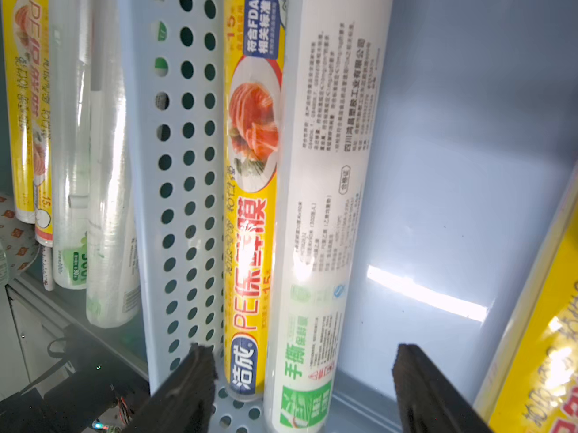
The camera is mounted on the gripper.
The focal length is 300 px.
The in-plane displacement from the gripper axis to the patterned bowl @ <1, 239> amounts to 34 cm left and 10 cm down.
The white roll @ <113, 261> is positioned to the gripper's left.
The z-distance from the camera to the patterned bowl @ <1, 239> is 34 cm.
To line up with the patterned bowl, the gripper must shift left.
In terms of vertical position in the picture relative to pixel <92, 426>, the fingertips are further up.
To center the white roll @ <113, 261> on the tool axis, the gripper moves 16 cm left and 8 cm down.
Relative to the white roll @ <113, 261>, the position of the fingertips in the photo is lower.
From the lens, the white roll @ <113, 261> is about 27 cm away.
